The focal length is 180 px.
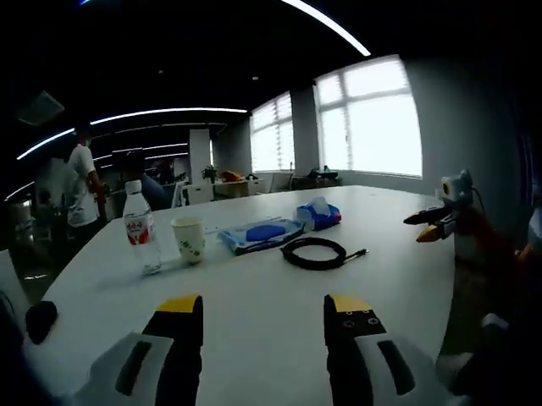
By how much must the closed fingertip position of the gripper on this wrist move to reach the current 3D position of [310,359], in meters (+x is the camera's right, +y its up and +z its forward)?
(0.043, -0.091, 0.005)

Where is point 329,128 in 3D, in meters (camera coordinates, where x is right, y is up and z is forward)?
(1.007, 1.433, 2.616)

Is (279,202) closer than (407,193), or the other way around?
(279,202)

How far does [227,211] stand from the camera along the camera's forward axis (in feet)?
2.610

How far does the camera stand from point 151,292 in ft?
0.753

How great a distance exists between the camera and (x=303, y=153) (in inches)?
123.71

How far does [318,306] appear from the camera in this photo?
0.207 meters

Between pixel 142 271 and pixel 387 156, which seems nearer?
pixel 142 271

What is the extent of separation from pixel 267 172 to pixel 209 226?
3.769m

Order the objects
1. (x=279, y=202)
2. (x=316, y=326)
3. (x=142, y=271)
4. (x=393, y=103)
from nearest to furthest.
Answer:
(x=316, y=326), (x=142, y=271), (x=279, y=202), (x=393, y=103)

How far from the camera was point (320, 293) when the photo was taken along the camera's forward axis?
0.235 meters

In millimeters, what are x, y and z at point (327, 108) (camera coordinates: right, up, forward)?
(996, 1802, 2531)

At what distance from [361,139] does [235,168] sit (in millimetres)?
4279

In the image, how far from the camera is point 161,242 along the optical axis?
0.443 metres

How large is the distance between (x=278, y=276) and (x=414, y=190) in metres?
2.227

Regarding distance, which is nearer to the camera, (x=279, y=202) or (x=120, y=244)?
(x=120, y=244)

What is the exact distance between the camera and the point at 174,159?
16.629ft

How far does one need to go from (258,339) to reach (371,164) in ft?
8.484

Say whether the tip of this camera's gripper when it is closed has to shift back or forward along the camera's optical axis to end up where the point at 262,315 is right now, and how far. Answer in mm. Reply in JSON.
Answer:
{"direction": "forward", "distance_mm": 74}

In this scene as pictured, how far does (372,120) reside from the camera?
1934mm

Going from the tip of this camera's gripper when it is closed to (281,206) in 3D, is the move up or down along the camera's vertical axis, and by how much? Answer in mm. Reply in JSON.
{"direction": "up", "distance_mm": 89}

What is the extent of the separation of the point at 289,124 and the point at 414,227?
3.526m

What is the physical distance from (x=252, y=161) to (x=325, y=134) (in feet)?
8.270

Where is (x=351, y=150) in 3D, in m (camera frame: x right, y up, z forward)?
(1.248, 0.961, 2.356)

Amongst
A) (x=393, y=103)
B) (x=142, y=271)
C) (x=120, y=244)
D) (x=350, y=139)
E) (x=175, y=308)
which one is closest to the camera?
(x=175, y=308)

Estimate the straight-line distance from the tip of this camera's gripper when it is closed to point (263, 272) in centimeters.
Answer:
18.2

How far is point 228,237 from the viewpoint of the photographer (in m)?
0.413
